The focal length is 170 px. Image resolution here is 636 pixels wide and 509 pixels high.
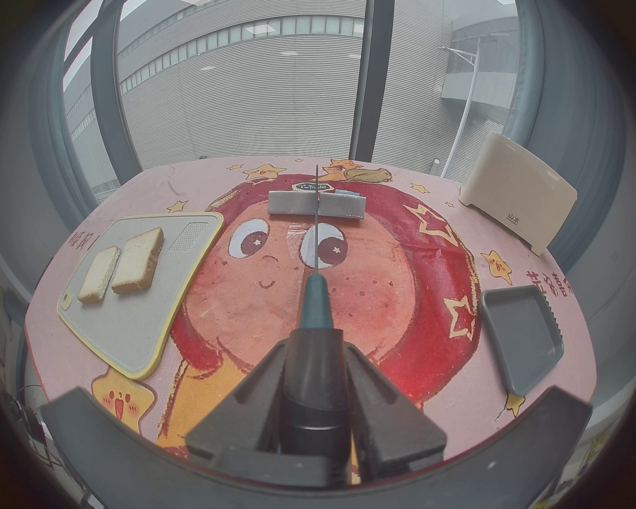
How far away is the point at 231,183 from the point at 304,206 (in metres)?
0.16

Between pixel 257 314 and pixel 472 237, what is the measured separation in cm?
29.8

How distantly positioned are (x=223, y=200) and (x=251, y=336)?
200 mm

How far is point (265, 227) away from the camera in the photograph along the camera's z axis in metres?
0.19

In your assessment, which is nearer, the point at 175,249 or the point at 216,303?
the point at 216,303

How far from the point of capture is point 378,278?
14.8 centimetres

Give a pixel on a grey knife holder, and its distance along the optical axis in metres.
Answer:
(292, 203), 0.193 metres

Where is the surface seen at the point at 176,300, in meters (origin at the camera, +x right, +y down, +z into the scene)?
(-0.117, 0.037, 0.115)

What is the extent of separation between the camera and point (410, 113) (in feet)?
1.92

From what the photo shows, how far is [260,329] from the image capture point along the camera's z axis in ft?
0.37

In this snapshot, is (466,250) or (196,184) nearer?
(466,250)

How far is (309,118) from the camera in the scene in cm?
65.8

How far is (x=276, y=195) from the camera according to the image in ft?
0.63

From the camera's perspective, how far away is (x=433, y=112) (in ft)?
1.91

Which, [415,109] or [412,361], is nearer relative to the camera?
[412,361]

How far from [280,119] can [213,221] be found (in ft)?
2.50

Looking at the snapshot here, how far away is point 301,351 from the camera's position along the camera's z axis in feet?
0.23

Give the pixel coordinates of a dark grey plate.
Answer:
[524,334]

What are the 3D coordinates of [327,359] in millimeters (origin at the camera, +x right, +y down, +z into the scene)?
(4, 44, 67)
